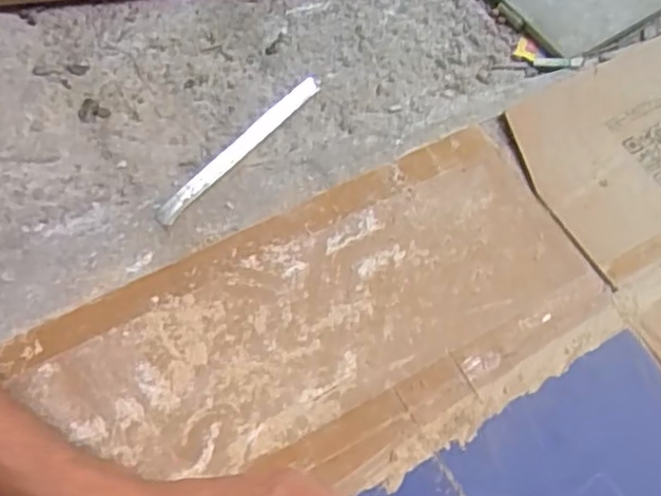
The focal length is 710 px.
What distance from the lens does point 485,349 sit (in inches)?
18.92

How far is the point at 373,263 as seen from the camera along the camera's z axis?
507 millimetres

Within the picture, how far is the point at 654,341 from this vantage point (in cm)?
48.9

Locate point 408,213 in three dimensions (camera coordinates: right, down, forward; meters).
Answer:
(0.058, -0.026, 0.525)

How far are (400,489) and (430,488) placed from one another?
0.062 ft

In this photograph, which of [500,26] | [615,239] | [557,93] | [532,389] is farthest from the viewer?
[500,26]

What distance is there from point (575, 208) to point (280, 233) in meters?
0.223

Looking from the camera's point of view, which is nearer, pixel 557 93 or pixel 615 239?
pixel 615 239

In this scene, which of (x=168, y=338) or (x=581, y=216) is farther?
(x=581, y=216)

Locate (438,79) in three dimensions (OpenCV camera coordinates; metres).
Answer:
(0.094, -0.147, 0.613)

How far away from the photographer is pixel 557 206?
53.3 centimetres

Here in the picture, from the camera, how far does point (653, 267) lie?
20.11 inches

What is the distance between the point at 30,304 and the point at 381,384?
249 mm

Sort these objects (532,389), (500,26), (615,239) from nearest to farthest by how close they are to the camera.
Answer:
(532,389)
(615,239)
(500,26)

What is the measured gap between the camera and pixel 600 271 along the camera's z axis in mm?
509

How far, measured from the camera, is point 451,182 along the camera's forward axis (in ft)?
1.774

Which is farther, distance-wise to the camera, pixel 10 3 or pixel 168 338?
pixel 10 3

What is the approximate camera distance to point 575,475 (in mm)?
448

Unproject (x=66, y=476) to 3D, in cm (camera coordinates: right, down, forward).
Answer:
(-10.9, 9.4, 29.6)

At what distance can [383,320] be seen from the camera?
0.488 m

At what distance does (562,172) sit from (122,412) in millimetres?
362

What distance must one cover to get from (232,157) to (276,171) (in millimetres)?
36
